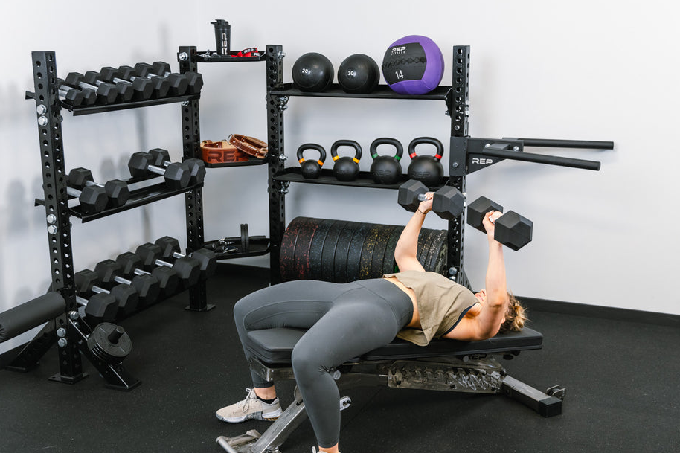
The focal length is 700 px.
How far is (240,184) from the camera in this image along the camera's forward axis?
4.33 metres

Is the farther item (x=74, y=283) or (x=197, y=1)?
(x=197, y=1)

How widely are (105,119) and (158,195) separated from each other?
582mm

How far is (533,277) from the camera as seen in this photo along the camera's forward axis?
12.5 feet

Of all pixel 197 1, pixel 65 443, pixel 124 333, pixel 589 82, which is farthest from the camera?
pixel 197 1

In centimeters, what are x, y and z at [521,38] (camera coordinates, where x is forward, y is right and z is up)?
(359, 92, 95)

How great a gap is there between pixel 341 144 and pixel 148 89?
1006mm

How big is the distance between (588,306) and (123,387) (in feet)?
7.83

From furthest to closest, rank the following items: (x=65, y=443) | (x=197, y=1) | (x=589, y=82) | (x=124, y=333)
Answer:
(x=197, y=1) > (x=589, y=82) > (x=124, y=333) > (x=65, y=443)

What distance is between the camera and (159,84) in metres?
3.18

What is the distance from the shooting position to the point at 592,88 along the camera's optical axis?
3.52m

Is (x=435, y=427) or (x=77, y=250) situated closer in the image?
(x=435, y=427)

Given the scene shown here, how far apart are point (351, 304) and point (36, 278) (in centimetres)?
165

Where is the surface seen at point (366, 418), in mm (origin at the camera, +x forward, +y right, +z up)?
(2690, 101, -736)

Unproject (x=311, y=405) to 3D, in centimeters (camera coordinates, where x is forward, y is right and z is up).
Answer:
(220, -9, -56)

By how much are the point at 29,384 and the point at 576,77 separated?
2922mm

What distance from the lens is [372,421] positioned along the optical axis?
267 centimetres

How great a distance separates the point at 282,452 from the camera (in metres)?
2.44

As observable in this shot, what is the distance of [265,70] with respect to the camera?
3.91 meters

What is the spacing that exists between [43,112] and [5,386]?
1.15 meters

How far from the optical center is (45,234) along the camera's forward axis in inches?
127

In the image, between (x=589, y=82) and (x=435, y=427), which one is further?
(x=589, y=82)

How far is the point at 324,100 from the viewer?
13.2 feet
